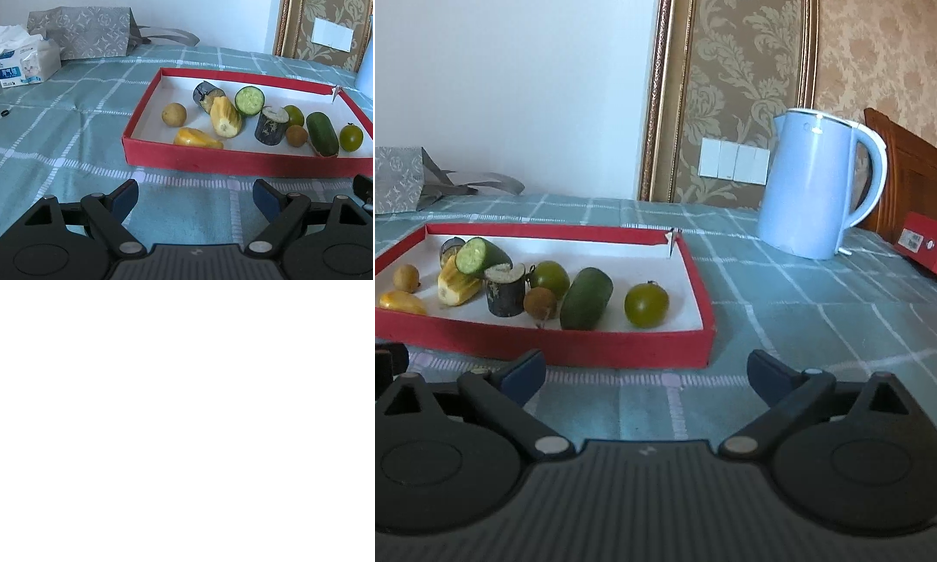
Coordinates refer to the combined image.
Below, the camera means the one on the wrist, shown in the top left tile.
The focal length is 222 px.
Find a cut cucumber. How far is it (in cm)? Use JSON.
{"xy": [249, 100], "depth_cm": 23.8}
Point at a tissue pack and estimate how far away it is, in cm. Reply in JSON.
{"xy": [26, 63], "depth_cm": 32.5}
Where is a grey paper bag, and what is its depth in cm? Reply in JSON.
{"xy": [86, 33], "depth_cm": 43.4}
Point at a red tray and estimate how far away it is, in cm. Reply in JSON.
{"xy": [228, 162], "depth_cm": 19.4}
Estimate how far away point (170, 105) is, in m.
0.255
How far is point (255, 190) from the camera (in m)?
0.131
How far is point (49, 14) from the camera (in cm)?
39.7
